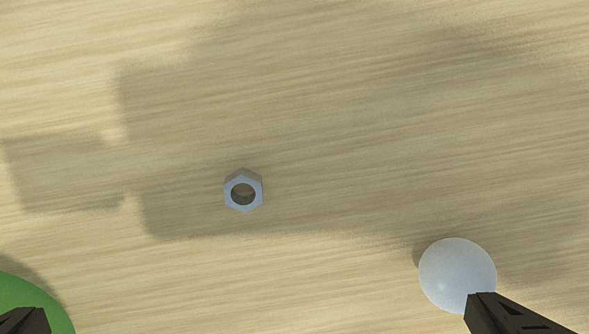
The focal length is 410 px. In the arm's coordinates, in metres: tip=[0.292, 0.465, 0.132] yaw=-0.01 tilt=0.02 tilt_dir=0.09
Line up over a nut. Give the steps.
Nut: at (240, 200)
Spot straight below the gripper: (264, 203)
Offset right in the picture ~ -0.008 m
Offset up in the picture ~ 0.003 m
Picture right, in the arm's axes = (cos(yaw), sin(yaw)) = (cos(-0.01), sin(-0.01)) = (1.000, -0.010)
Picture up, in the arm's axes = (-sin(yaw), cos(yaw)) = (0.010, 1.000)
Move = offset right * picture right + offset up * picture up = -0.008 * (1.000, -0.010) + 0.003 * (0.010, 1.000) = (-0.008, 0.003) m
Goal = tip + move = (0.292, 0.465) + (-0.008, 0.003) = (0.284, 0.468) m
Length of the move = sqrt((-0.008)**2 + 0.003**2) = 0.009 m
Already lined up (within 0.02 m)? 0.009 < 0.02, so yes
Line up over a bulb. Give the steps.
Bulb: at (455, 273)
Spot straight below the gripper: (264, 203)
Offset right in the picture ~ 0.063 m
Offset up in the picture ~ -0.017 m
Picture right, in the arm's axes = (cos(yaw), sin(yaw)) = (cos(-0.01), sin(-0.01)) = (1.000, -0.010)
Picture up, in the arm's axes = (-sin(yaw), cos(yaw)) = (0.010, 1.000)
Move = offset right * picture right + offset up * picture up = 0.063 * (1.000, -0.010) + (-0.017) * (0.010, 1.000) = (0.063, -0.018) m
Goal = tip + move = (0.292, 0.465) + (0.063, -0.018) = (0.355, 0.447) m
Length of the move = sqrt(0.063**2 + (-0.018)**2) = 0.066 m
Already lined up (within 0.02 m)? 0.066 >= 0.02, so no
